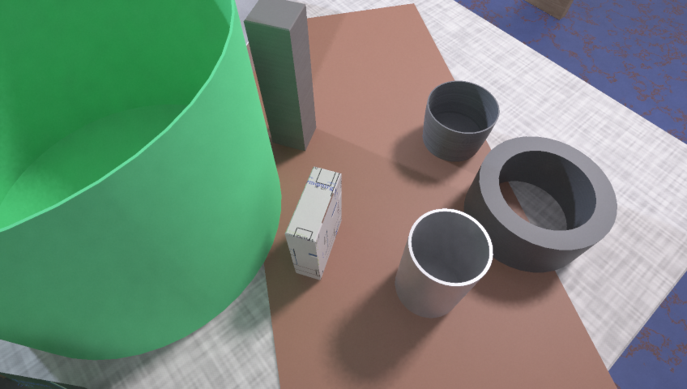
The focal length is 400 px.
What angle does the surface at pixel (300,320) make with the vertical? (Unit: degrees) roughly 90°
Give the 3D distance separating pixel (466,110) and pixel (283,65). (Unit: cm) roughly 20.0 cm
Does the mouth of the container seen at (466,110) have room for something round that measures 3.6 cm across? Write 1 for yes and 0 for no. 1
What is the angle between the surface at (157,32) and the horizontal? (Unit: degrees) roughly 90°
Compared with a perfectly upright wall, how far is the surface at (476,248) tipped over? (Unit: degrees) roughly 0°
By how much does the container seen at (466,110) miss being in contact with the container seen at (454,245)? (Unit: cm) roughly 9.9 cm
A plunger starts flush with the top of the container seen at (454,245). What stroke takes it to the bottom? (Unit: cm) roughly 7.9 cm
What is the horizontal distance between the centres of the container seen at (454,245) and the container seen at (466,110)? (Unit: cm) roughly 16.0 cm
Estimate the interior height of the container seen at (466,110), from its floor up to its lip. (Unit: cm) roughly 4.0 cm
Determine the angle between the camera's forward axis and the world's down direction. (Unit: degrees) roughly 31°
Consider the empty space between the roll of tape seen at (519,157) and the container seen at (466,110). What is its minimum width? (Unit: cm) roughly 1.8 cm
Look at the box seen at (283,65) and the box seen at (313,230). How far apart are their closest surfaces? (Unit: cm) roughly 7.3 cm
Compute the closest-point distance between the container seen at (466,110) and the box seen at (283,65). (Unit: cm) roughly 10.7 cm
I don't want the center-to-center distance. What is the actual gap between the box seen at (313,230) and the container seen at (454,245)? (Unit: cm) roughly 5.8 cm
